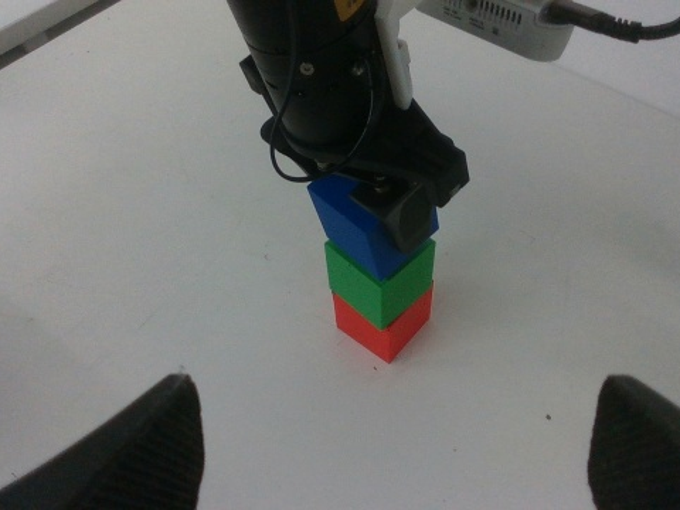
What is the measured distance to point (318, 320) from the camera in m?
0.476

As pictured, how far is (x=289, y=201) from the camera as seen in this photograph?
0.550 m

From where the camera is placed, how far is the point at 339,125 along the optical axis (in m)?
0.280

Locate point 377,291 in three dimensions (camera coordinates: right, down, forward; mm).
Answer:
(22, 22, 380)

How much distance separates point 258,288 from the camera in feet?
1.626

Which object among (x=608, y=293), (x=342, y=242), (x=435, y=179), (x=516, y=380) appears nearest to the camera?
(x=435, y=179)

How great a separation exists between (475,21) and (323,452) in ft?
0.905

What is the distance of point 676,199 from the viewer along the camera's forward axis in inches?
21.56

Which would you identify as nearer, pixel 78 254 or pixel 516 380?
pixel 516 380

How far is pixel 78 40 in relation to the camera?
27.38 inches

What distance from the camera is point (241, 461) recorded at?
1.363 ft

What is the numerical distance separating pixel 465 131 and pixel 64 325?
0.388 meters

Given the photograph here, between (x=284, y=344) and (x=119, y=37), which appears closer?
(x=284, y=344)

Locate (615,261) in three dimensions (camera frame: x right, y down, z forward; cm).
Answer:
(22.0, 0.5, 50.9)

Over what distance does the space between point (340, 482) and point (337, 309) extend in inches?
4.53

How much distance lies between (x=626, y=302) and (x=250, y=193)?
31.7 cm

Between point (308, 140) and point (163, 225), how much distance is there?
0.278m

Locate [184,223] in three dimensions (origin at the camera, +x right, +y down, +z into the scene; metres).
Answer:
(-0.130, -0.027, 0.538)

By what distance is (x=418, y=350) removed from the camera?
1.507ft

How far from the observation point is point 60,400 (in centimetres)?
44.7

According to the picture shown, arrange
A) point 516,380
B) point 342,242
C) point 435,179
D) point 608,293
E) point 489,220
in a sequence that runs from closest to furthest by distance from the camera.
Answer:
point 435,179
point 342,242
point 516,380
point 608,293
point 489,220

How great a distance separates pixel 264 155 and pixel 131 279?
0.546 feet

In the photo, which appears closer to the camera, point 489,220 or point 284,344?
point 284,344
